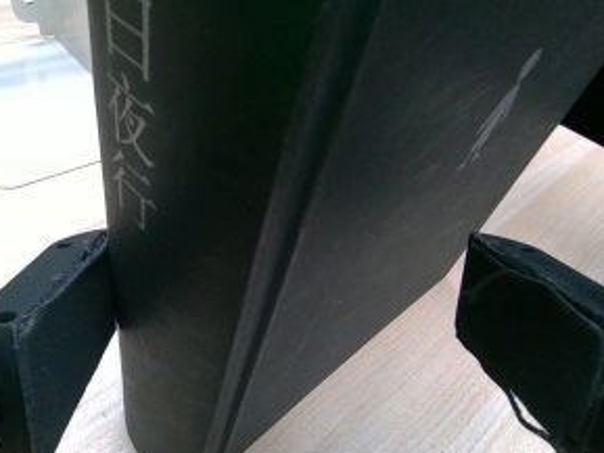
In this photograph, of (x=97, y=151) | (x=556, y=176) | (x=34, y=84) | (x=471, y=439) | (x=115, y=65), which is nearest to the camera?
(x=115, y=65)

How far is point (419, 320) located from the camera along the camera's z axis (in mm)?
196

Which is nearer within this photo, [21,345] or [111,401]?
[21,345]

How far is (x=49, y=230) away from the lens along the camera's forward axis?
18.1 centimetres

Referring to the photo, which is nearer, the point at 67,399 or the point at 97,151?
the point at 67,399

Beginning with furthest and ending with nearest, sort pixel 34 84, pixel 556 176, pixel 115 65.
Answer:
pixel 556 176 → pixel 34 84 → pixel 115 65

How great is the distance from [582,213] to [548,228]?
0.109 ft

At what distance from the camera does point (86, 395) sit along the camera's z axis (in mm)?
140

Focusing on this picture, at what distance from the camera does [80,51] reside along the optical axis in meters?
0.27

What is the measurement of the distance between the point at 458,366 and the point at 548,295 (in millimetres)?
116

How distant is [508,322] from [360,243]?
3.2 centimetres

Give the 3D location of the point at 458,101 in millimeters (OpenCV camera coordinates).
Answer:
(23, -19, 72)

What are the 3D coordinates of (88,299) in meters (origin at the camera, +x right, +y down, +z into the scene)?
(-0.038, 0.013, 0.077)

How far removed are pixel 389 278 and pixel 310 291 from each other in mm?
54

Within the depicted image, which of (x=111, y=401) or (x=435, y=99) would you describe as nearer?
(x=435, y=99)

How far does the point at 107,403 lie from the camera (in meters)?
0.14

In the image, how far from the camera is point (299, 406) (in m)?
0.16

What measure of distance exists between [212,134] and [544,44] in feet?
0.23

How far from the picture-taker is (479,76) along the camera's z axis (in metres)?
0.07

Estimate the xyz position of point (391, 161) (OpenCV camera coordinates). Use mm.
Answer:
(12, -9, 66)

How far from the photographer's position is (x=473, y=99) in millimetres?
77

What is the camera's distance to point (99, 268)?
8.0cm

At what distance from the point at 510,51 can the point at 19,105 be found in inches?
9.76
